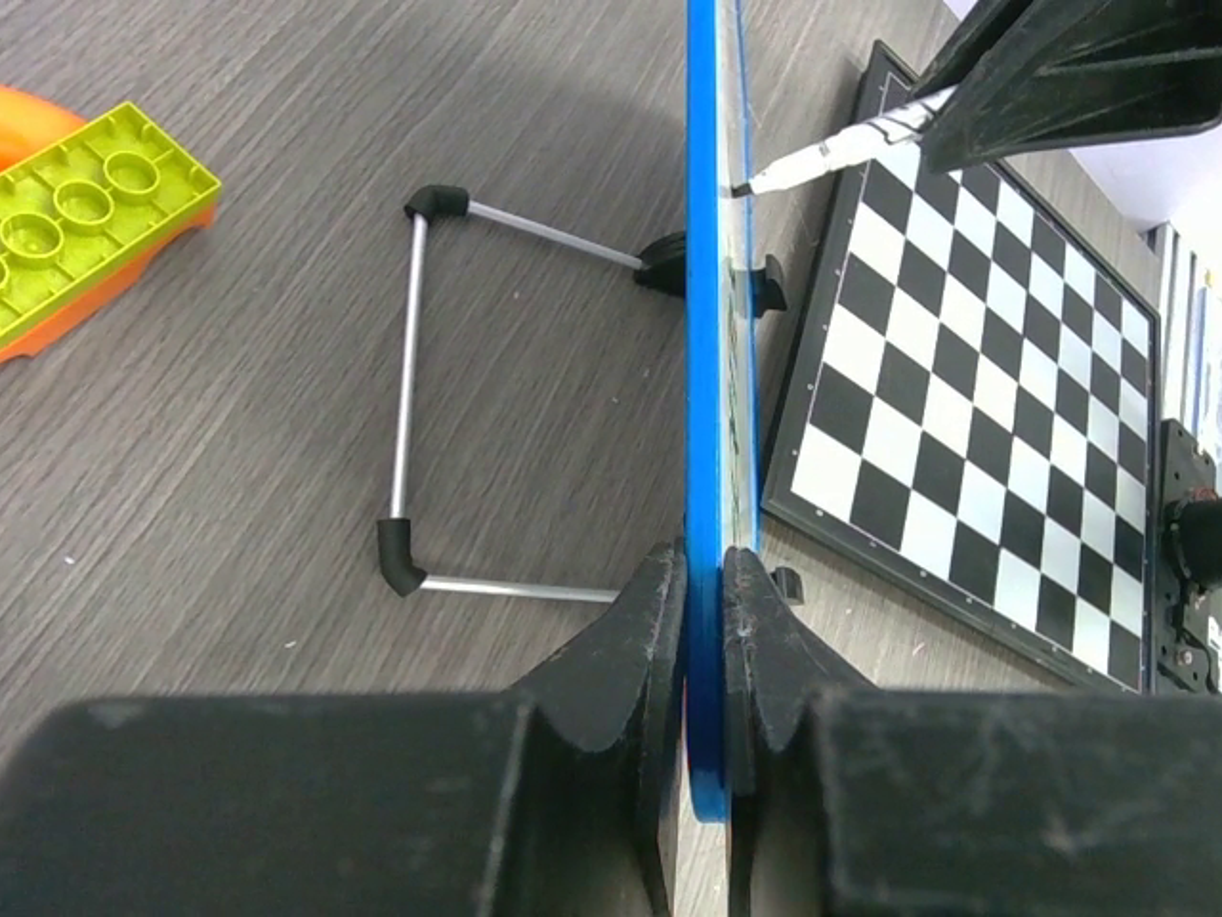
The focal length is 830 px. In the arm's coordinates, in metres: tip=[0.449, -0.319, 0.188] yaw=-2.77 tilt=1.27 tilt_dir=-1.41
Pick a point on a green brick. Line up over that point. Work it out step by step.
Green brick: at (14, 249)
Where the gripper would land: (433, 651)
Offset right in the picture: about -0.129 m
Offset up in the picture: about 0.089 m
Picture right, in the arm's axes = (cos(yaw), sin(yaw)) = (cos(-2.77), sin(-2.77)) = (-0.932, -0.363)
Picture up, in the arm's axes = (-sin(yaw), cos(yaw)) = (0.363, -0.932)
Move = offset right * picture right + offset up * picture up = -0.129 * (-0.932, -0.363) + 0.089 * (0.363, -0.932) = (0.153, -0.036) m
Target = tip + move = (0.449, -0.319) + (0.153, -0.036) = (0.602, -0.355) m
Length of the move = sqrt(0.153^2 + (-0.036)^2) = 0.157 m
Already lined up (within 0.02 m)? 0.157 >= 0.02, so no
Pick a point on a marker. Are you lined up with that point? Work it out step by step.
Marker: at (858, 144)
Where the gripper would land: (433, 651)
Offset right in the picture: about 0.057 m
Offset up in the picture: about 0.126 m
Picture right, in the arm's axes = (cos(yaw), sin(yaw)) = (cos(-2.77), sin(-2.77)) = (-0.932, -0.363)
Picture up, in the arm's axes = (-sin(yaw), cos(yaw)) = (0.363, -0.932)
Move = offset right * picture right + offset up * picture up = 0.057 * (-0.932, -0.363) + 0.126 * (0.363, -0.932) = (-0.007, -0.138) m
Target = tip + move = (0.449, -0.319) + (-0.007, -0.138) = (0.442, -0.457) m
Length of the move = sqrt((-0.007)^2 + (-0.138)^2) = 0.138 m
Lined up (within 0.02 m)? 0.138 >= 0.02, so no
